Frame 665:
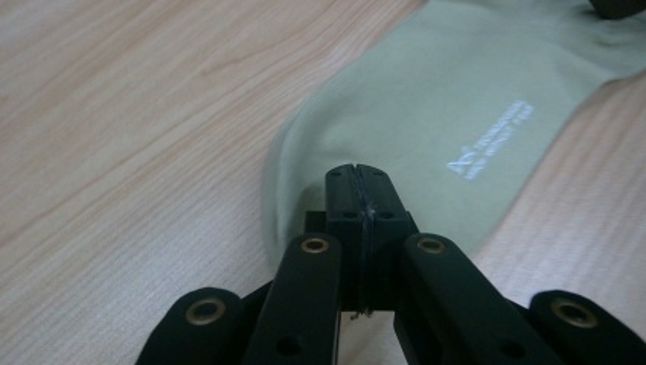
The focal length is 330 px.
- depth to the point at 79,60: 15.5 cm
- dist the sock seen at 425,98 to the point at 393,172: 4.2 cm
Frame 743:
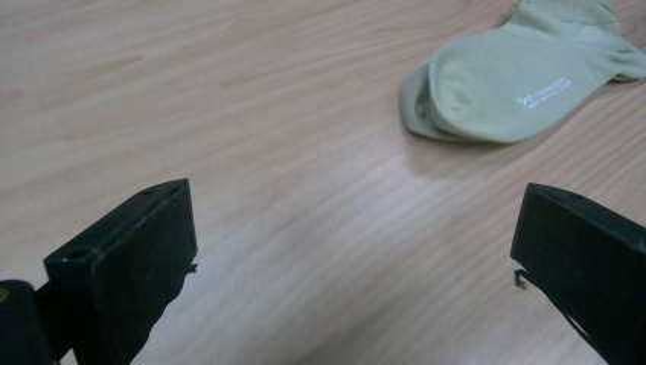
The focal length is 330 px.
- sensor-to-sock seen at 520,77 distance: 21.0 cm
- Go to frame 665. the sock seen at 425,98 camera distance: 13.1 cm
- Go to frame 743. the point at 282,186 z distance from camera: 16.9 cm
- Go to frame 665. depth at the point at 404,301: 7.5 cm
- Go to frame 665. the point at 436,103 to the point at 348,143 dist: 4.7 cm
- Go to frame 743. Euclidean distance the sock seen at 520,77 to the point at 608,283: 18.2 cm
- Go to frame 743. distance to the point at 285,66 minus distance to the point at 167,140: 3.8 cm
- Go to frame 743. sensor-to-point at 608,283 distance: 6.5 cm
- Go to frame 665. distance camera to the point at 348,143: 11.6 cm
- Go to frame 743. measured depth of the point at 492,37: 22.8 cm
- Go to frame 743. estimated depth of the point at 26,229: 15.2 cm
